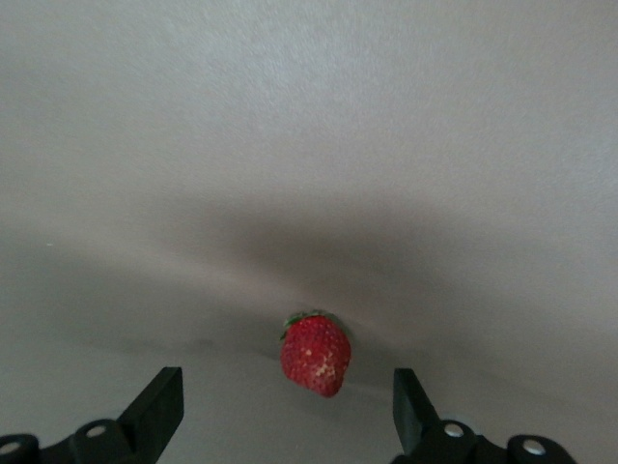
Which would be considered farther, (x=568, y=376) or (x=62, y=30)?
(x=568, y=376)

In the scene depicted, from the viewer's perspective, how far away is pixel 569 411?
0.185m

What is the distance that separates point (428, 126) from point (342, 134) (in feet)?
0.117

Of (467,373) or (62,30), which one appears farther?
(467,373)

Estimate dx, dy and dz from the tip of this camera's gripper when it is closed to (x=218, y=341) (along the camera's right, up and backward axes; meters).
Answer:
(-0.035, 0.012, -0.015)

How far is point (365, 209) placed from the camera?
163mm

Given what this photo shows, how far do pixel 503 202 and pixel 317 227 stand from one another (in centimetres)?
8.2

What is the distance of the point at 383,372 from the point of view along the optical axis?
18.1 centimetres

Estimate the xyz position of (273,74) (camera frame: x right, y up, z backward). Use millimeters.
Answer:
(-16, 65, -151)

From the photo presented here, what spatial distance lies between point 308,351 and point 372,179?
77mm

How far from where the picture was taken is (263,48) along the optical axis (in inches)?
5.88

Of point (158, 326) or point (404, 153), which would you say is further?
point (158, 326)

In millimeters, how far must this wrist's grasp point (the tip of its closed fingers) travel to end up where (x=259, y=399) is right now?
34

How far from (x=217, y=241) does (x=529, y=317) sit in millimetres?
148

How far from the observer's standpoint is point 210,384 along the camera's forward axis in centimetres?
18.5

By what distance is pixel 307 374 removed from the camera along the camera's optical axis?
15.3cm

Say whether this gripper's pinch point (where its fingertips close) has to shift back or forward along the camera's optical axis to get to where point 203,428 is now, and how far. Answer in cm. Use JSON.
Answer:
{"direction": "forward", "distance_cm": 2.7}

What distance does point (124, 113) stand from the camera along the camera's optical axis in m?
0.156

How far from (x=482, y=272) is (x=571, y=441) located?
105mm

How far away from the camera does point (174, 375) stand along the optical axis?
14.3 cm

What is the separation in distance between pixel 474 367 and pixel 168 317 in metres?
0.149

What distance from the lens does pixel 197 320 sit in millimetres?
177

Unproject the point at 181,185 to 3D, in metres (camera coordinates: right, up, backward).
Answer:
(-0.057, 0.022, -0.163)

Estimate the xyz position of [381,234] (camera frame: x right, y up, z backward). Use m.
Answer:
(0.031, 0.001, -0.166)

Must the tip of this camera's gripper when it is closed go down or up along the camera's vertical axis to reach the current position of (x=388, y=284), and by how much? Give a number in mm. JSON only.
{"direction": "up", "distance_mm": 40}
